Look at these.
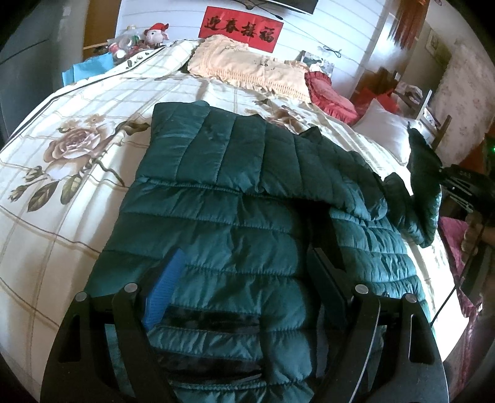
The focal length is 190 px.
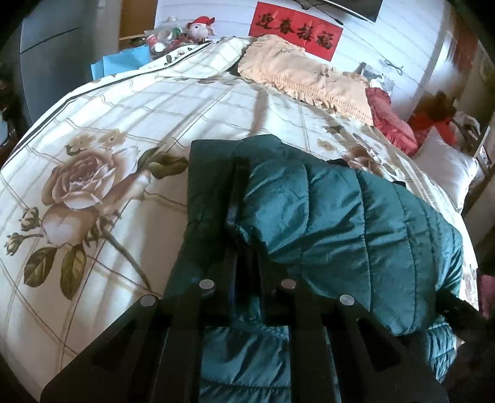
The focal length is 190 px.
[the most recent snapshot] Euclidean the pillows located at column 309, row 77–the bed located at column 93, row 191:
84.8 centimeters.
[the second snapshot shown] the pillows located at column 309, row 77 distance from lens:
65.6 centimeters.
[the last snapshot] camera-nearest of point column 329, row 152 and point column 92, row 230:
Point column 92, row 230.
